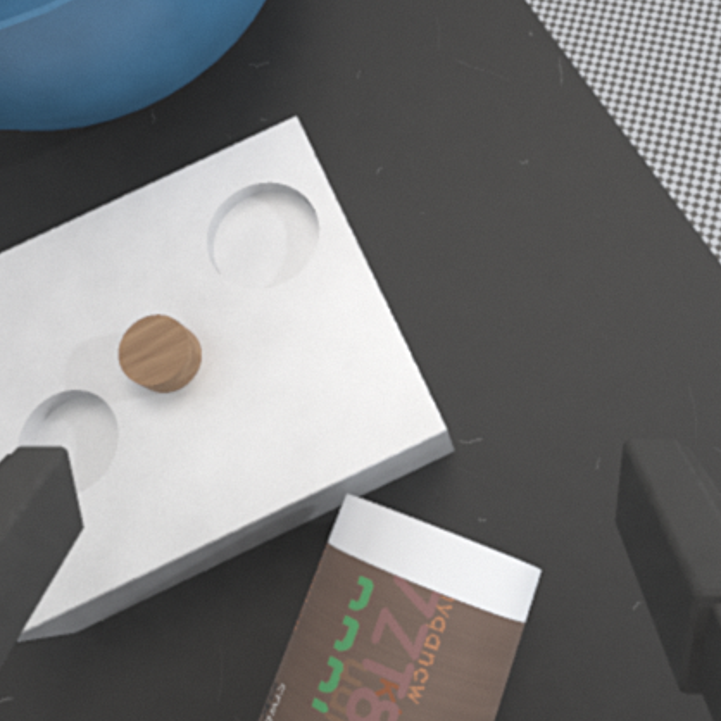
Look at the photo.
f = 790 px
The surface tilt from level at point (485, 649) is 47°.
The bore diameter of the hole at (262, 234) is 0.039 m.
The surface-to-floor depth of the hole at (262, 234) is 0.007 m.
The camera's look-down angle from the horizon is 73°.
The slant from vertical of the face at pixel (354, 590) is 61°.
